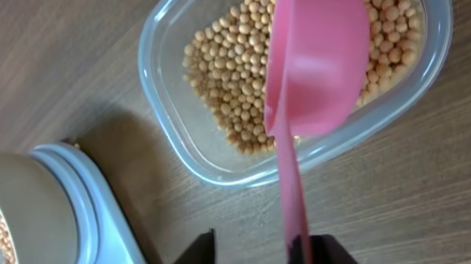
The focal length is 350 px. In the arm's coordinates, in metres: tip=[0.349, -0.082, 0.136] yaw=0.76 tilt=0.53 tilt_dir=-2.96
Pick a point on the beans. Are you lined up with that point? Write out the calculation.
Beans: at (228, 70)
Going straight down, the gripper lands at: (368, 146)
Error right in the image: about -0.085 m
Error up in the image: about 0.049 m
Image right, in the arm's axes = (cos(yaw), sin(yaw)) = (cos(0.76), sin(0.76)) = (0.725, 0.689)
Image up, in the arm's axes = (-sin(yaw), cos(yaw)) = (-0.689, 0.725)
Move = error right * image right + error up * image up = -0.085 * (0.725, 0.689) + 0.049 * (-0.689, 0.725) = (-0.095, -0.023) m
Target = tip + move = (0.349, -0.082) + (-0.095, -0.023) = (0.254, -0.105) m
Length of the move = sqrt((-0.095)^2 + (-0.023)^2) = 0.098 m
Lined up (within 0.02 m)? 0.098 >= 0.02, so no
